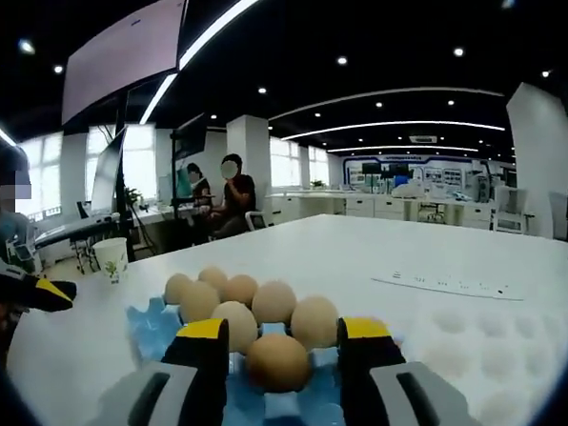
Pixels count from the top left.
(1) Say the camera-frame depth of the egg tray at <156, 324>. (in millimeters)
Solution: Its depth is about 151 millimeters.
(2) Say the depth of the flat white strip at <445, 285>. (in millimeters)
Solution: Its depth is about 226 millimeters.
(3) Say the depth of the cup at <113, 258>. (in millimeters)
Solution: Its depth is about 240 millimeters.
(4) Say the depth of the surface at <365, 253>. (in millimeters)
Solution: Its depth is about 411 millimeters.
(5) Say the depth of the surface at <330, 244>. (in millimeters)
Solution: Its depth is about 502 millimeters.
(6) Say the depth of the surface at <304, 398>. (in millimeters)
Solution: Its depth is about 82 millimeters.
